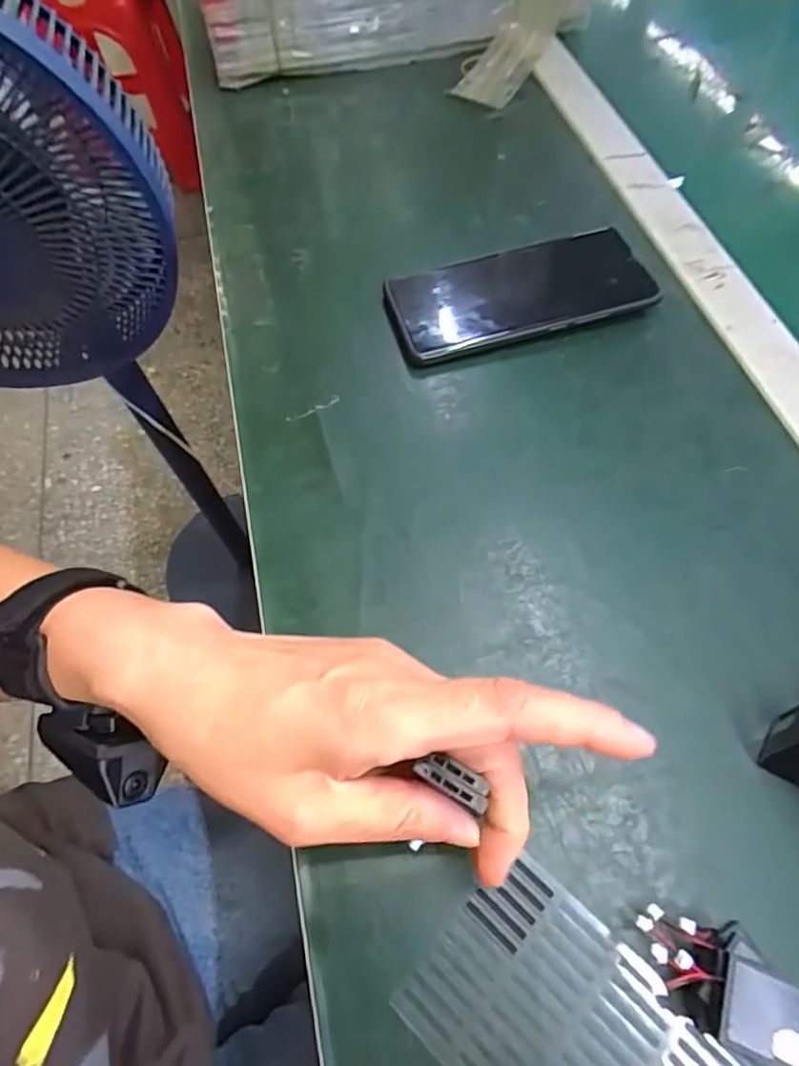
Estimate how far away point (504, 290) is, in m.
0.369
